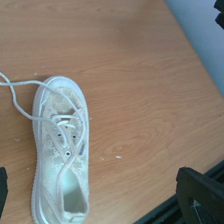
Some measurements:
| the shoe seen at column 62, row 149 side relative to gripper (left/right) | Left. |
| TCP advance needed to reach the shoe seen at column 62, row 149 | 14 centimeters. |
